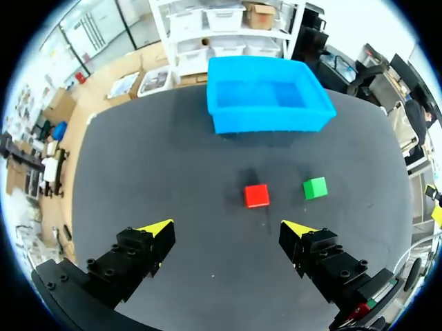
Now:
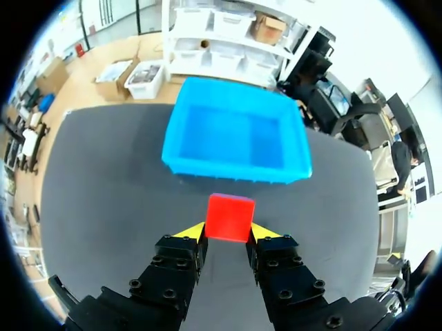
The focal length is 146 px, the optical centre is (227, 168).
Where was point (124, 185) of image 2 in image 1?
[168, 154]
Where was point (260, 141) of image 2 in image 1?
[284, 100]
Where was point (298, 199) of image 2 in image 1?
[330, 145]
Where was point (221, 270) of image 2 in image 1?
[277, 220]
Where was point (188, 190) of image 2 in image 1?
[232, 146]
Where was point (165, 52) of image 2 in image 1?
[169, 58]
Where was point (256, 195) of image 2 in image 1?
[293, 143]
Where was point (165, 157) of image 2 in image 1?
[211, 109]
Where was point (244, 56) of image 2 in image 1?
[245, 45]
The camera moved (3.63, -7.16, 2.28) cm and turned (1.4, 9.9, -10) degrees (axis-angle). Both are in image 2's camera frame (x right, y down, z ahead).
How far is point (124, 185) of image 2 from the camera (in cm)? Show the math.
Match in image 1: (168, 154)
Lens distortion: too large to triangulate
Depth by eye ≈ 20.7 cm
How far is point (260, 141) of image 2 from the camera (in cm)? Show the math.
Match in image 1: (284, 100)
Lens distortion: too large to triangulate
Depth by eye ≈ 28.9 cm
